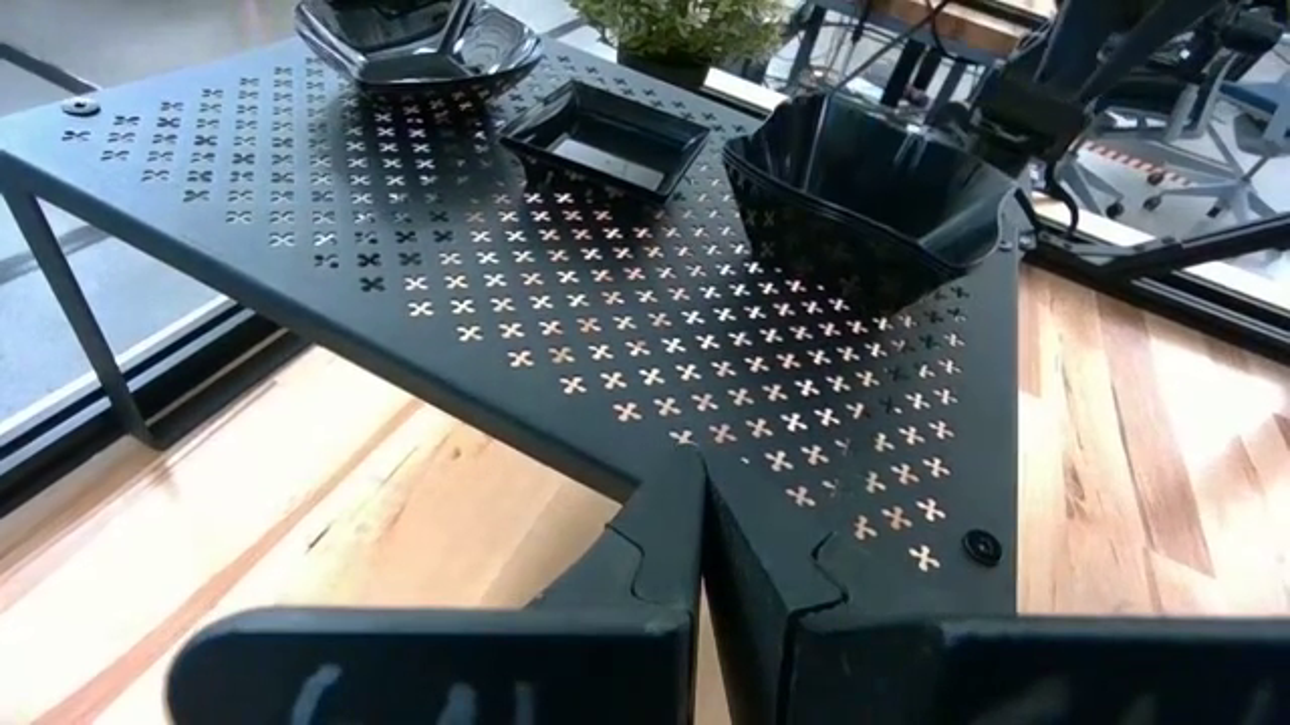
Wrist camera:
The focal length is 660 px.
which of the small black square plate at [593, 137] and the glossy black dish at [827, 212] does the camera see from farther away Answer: the small black square plate
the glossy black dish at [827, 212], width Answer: approximately 8.6 cm
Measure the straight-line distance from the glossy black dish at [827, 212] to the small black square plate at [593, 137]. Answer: approximately 10.4 cm
